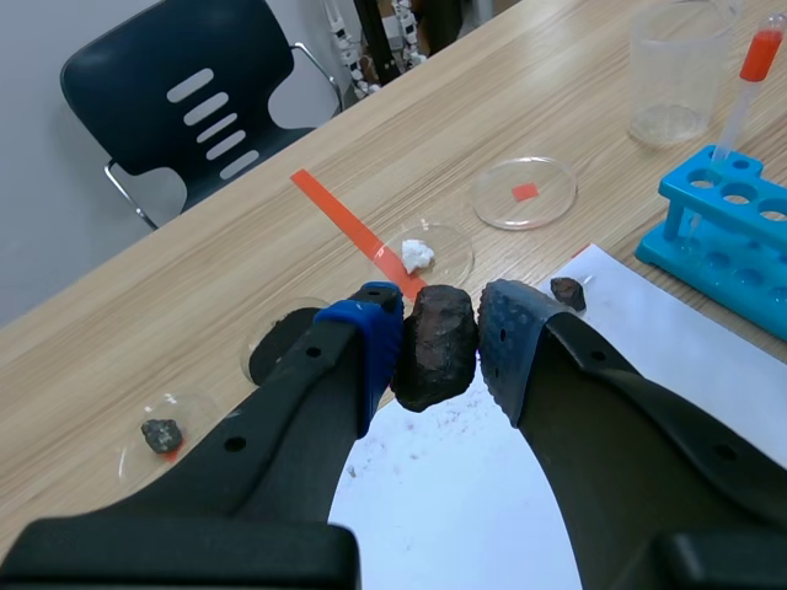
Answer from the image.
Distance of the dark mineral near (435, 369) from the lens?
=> Roughly 13.5 cm from the viewpoint.
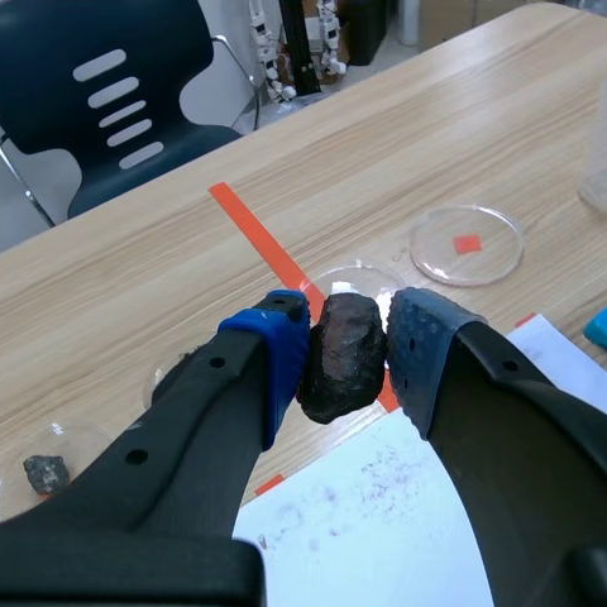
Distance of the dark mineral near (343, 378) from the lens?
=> Roughly 13.6 cm from the viewpoint.
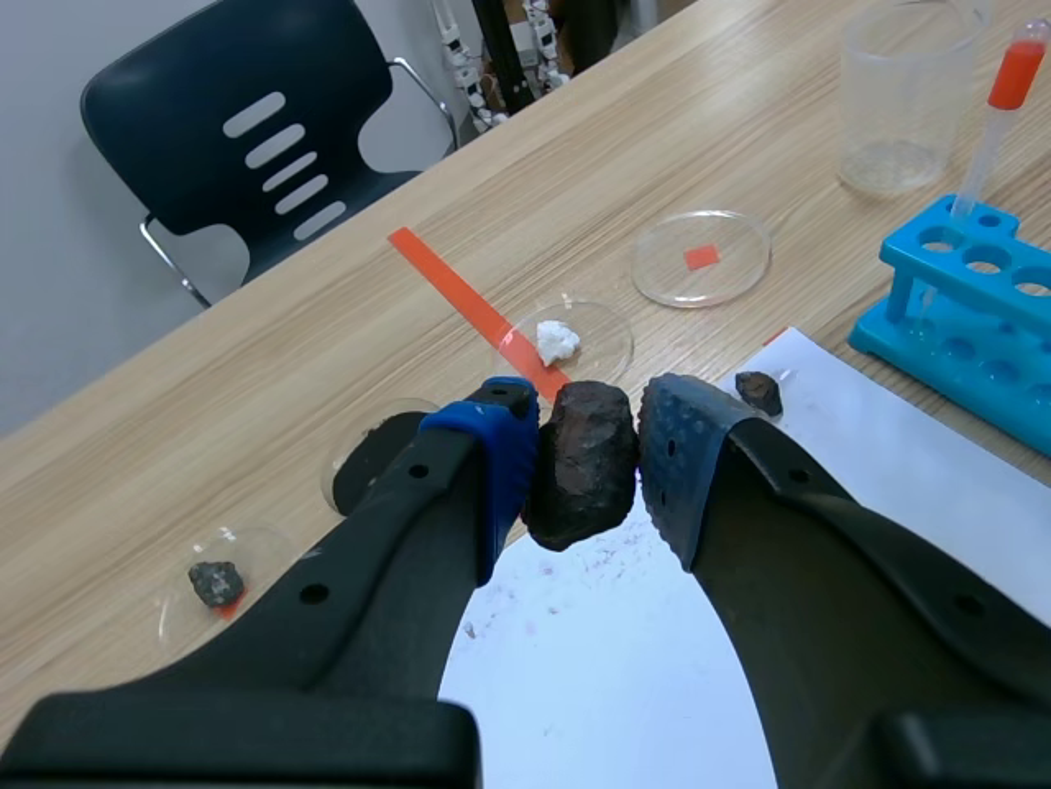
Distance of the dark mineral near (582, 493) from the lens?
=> Roughly 13.5 cm from the viewpoint.
